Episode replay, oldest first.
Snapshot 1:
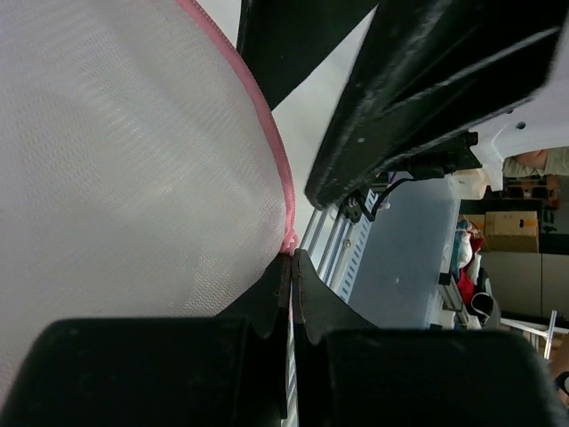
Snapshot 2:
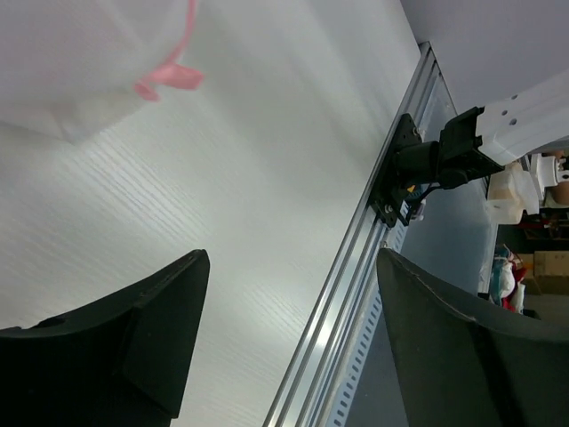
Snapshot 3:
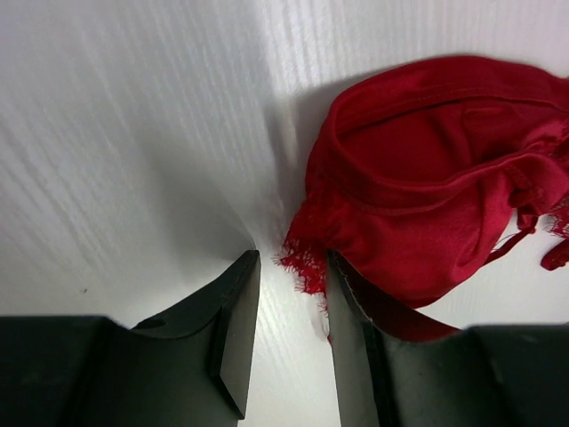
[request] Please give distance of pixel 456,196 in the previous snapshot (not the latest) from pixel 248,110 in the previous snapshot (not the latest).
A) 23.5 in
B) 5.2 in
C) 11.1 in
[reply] A
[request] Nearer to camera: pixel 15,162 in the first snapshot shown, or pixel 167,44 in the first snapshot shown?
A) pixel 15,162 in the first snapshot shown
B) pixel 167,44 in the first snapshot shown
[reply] A
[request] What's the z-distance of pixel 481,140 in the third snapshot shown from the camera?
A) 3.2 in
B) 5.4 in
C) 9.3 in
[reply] B
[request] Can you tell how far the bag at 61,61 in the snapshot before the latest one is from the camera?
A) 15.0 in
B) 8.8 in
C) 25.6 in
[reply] B
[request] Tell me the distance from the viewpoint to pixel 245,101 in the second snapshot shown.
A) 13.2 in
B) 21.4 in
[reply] A
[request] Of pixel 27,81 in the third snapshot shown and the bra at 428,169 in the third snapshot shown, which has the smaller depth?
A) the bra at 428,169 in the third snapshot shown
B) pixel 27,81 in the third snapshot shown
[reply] B
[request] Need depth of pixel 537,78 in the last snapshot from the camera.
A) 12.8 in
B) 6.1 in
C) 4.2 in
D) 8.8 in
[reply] B
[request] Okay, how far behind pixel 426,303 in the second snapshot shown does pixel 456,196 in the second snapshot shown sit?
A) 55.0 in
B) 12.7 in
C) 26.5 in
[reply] C
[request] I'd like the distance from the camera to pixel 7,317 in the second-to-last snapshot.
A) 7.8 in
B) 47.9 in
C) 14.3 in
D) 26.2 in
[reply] A
